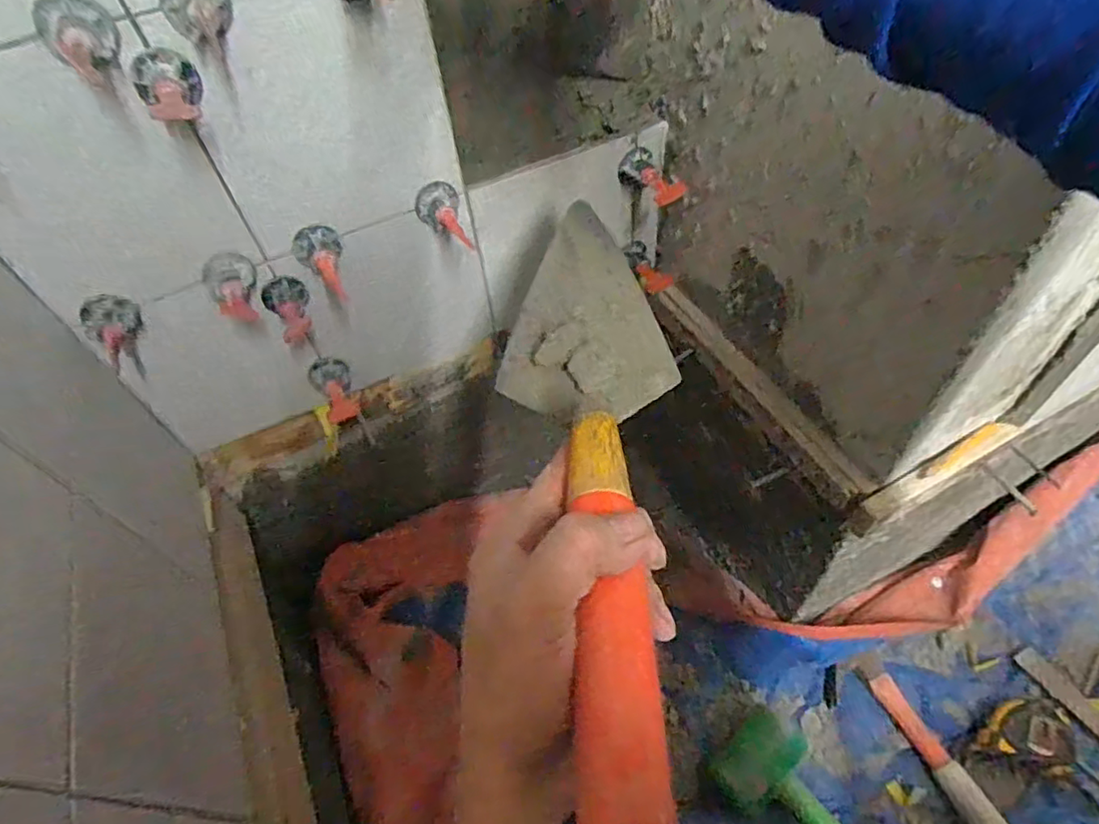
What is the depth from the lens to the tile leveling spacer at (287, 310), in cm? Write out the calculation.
Edges: (273, 277), (310, 339)
Real span across the line of sight ≈ 5.2 cm
Span in the image = √((310 − 273)² + (339 − 277)²) = 72 px
Focal length ≈ 600 px
Distance from the camera = focal length × real span / span in the image = 600 × 5.2 / 72 = 43.3 cm
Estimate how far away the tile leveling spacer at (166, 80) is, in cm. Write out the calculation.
Edges: (165, 47), (165, 122)
Real span across the line of sight ≈ 3.9 cm
Span in the image = 122 − 47 = 75 px
Distance from the camera = focal length × real span / span in the image = 600 × 3.9 / 75 = 31.2 cm
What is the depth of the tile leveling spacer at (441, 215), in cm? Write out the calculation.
Edges: (447, 181), (467, 248)
Real span across the line of sight ≈ 5.0 cm
Span in the image = √((467 − 447)² + (248 − 181)²) = 70 px
Distance from the camera = focal length × real span / span in the image = 600 × 5.0 / 70 = 42.9 cm
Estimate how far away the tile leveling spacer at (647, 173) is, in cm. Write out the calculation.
Edges: (623, 157), (680, 199)
Real span across the line of sight ≈ 6.0 cm
Span in the image = √((680 − 623)² + (199 − 157)²) = 71 px
Distance from the camera = focal length × real span / span in the image = 600 × 6.0 / 71 = 50.7 cm
